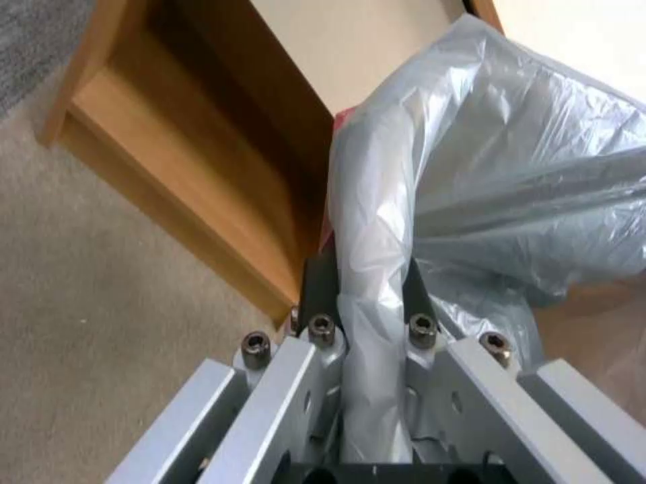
Between pixel (177,295) and pixel (70,97), the one closer to the camera is pixel (70,97).
From pixel (79,142) to pixel (177,295) it is 0.18 m.
The depth of pixel (123,262) is 0.40 m.
